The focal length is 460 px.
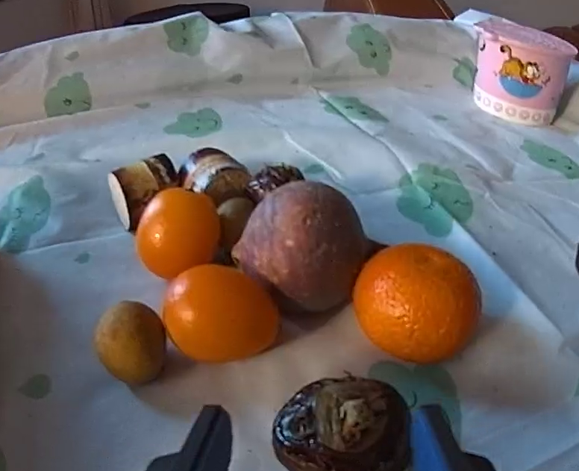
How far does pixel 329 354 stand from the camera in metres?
0.161

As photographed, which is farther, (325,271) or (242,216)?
(242,216)

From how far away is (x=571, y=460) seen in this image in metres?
0.117

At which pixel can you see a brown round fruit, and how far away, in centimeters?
(301, 255), 15.4 centimeters

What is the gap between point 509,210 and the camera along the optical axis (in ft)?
0.793

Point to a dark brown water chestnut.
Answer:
(342, 443)

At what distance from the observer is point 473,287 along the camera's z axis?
0.148 m

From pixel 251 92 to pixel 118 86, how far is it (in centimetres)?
11.7

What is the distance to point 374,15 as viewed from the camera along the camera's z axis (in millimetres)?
453

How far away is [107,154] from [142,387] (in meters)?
0.200

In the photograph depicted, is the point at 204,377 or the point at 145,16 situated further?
the point at 145,16

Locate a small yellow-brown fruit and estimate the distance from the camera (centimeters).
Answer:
[128, 340], 14.0 centimeters

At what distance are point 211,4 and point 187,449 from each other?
2.362 m

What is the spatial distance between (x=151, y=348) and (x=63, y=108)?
0.988 feet

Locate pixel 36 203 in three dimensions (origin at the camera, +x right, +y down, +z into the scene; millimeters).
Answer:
(-149, -23, 241)

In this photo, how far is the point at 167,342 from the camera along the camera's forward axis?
0.532ft

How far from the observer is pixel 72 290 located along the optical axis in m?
0.186

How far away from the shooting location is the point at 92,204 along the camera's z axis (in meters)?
0.239

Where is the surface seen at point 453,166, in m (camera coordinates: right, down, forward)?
(0.103, -0.046, 0.276)

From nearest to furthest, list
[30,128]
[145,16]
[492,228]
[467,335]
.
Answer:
[467,335]
[492,228]
[30,128]
[145,16]
